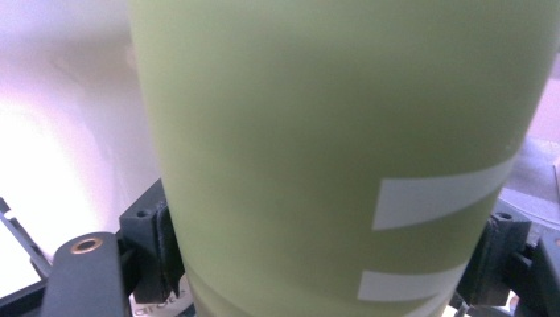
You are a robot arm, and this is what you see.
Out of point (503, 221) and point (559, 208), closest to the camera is point (503, 221).
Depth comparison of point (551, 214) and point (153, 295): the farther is point (551, 214).
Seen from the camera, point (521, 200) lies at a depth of 54.3 inches.
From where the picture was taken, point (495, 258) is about 2.6 inches away.
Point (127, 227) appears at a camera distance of 2.6 inches.
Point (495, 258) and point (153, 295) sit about 3.2 inches from each other.
